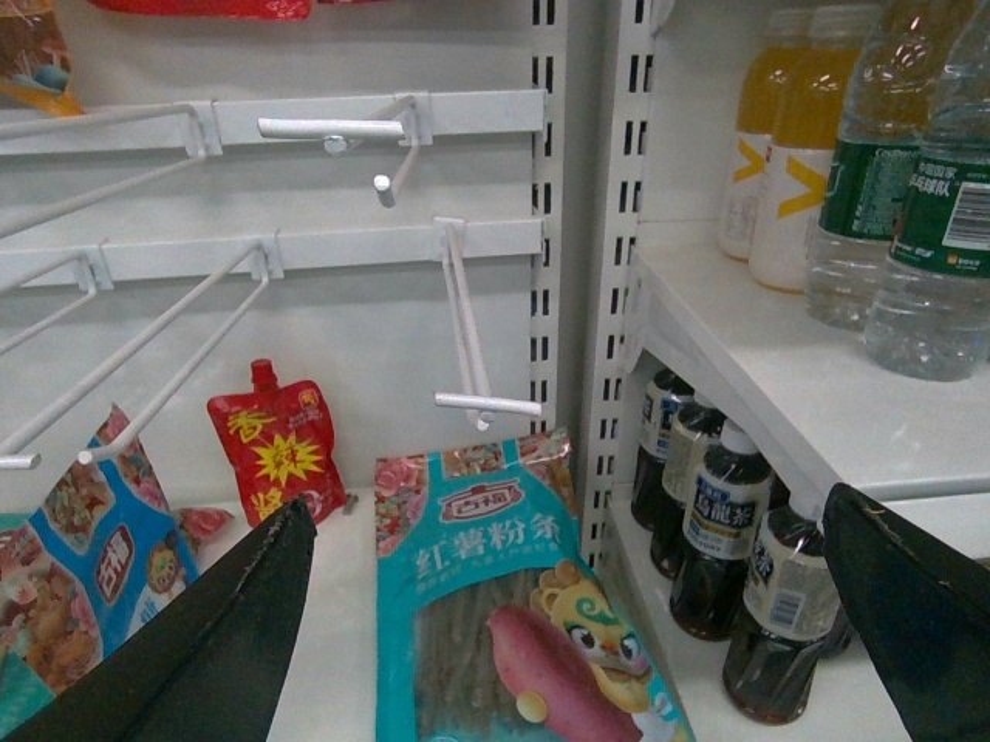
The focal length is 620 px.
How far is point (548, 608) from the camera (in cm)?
44.9
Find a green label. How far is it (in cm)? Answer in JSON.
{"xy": [871, 173], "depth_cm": 35.8}
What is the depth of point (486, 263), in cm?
54.9
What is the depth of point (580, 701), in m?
0.392
